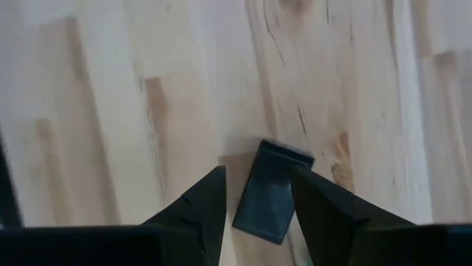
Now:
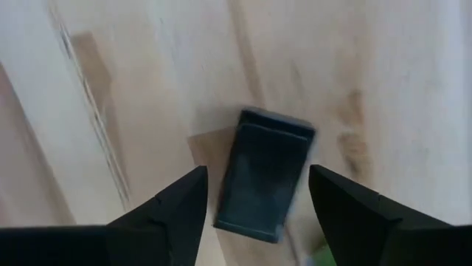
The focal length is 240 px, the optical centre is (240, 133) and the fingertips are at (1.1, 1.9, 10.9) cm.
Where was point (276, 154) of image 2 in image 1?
[284, 173]
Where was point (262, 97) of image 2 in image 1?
[276, 132]
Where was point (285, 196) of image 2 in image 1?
[288, 207]
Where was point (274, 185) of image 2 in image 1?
[281, 197]
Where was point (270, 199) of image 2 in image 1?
[276, 208]
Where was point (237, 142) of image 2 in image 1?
[255, 163]
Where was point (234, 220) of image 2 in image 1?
[248, 223]
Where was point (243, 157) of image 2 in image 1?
[259, 175]
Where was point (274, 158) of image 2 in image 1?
[282, 176]
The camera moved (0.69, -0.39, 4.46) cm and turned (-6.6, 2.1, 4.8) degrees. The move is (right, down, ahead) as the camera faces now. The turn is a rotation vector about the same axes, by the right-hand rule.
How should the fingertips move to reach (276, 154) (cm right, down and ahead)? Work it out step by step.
Same point in image 1: (284, 173)
Lens distortion: small
With the camera's turn undone = (284, 173) rotated by (6.6, -2.1, -4.8) degrees = (276, 141)
Shift in y = 141 − 154 = -13 px
Pixels from centre = 141 − 133 = 8 px
Depth = (focal length × move down − pixels from centre × move ahead) ÷ shift = (240 × (-0.39) − 8 × 4.46) ÷ (-13) = (-93.6 − 35.68) ÷ (-13) = -129.28 ÷ (-13) = 9.9 cm
Right of the camera = (x − centre x) × depth ÷ focal length = (276 − 240) × 9.9 ÷ 240 = 1.5 cm
Down from the camera = (y − centre y) × depth ÷ focal length = (154 − 133) × 9.9 ÷ 240 = 0.9 cm
Offset = (right, down, depth) − fingertips = (1.5, 0.9, 9.9) − (1.1, 1.9, 10.9) = (0.4, -1.0, -1.0) cm
Between the fingers? maybe
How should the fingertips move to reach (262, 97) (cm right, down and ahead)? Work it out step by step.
Same point in image 1: (276, 132)
Lens distortion: small
With the camera's turn undone = (276, 132) rotated by (6.6, -2.1, -4.8) degrees = (266, 102)
Shift in y = 102 − 97 = 5 px, too small to triangulate
Depth by eye ≈ 11.7 cm
Right of the camera = (x − centre x) × depth ÷ focal length = (262 − 240) × 11.7 ÷ 240 = 1.1 cm
Down from the camera = (y − centre y) × depth ÷ focal length = (97 − 133) × 11.7 ÷ 240 = -1.8 cm
Offset = (right, down, depth) − fingertips = (1.1, -1.8, 11.7) − (1.1, 1.9, 10.9) = (0.0, -3.7, 0.8) cm
Between the fingers? no
